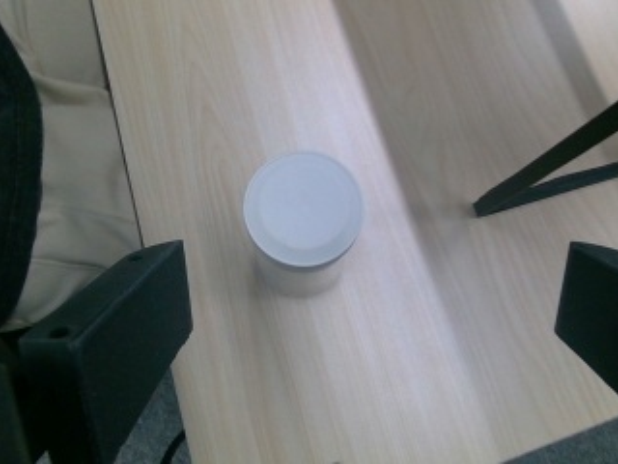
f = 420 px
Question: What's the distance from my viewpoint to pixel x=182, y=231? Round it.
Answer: 35 cm.

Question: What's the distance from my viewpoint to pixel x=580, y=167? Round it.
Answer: 37 cm.

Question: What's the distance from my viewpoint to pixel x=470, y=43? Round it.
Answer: 41 cm.

